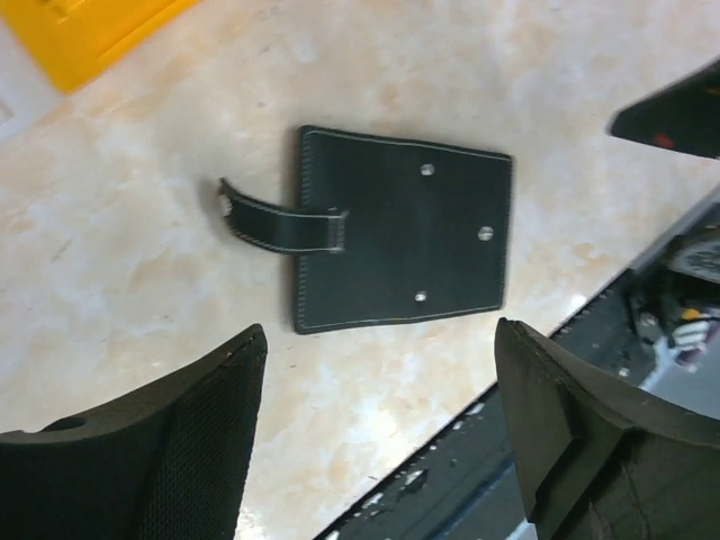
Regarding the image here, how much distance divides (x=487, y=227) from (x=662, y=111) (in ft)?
0.385

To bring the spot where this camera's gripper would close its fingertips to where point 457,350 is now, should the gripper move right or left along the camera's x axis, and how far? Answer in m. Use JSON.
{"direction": "right", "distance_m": 0.056}

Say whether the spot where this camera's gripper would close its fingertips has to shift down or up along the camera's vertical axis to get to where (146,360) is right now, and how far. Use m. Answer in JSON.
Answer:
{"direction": "down", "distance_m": 0.021}

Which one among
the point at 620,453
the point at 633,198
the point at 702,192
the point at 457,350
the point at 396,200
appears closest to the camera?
the point at 620,453

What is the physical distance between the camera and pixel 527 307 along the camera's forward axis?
1.158 ft

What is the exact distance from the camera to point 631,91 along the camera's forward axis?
0.391 metres

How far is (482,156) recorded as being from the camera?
0.297 meters

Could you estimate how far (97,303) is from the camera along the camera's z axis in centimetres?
20.9

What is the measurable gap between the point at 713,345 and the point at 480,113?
428mm

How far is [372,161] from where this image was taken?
10.15 inches

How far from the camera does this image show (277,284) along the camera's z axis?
249 mm

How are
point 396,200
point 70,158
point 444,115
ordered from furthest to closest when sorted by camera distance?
point 444,115, point 396,200, point 70,158

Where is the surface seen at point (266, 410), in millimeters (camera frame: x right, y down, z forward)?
(-48, 72, 255)

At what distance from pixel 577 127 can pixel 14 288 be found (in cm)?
36.0

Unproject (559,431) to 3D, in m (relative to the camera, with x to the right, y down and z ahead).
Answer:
(0.040, 0.032, 0.094)

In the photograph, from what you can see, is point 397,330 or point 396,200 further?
point 397,330

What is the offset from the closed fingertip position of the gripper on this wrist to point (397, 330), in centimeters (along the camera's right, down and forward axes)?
(1.4, 1.7, 14.4)

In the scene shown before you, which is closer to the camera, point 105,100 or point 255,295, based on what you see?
point 105,100

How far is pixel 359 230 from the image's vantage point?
259 mm

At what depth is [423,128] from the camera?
0.285m

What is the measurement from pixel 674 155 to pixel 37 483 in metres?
0.525

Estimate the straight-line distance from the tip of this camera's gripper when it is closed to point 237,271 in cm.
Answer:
11.3

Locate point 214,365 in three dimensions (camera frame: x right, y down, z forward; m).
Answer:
(-0.032, 0.021, 0.110)

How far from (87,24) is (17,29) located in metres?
0.021

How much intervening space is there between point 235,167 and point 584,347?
31.2 centimetres

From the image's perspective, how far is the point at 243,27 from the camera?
226 mm

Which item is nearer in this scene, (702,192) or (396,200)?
(396,200)
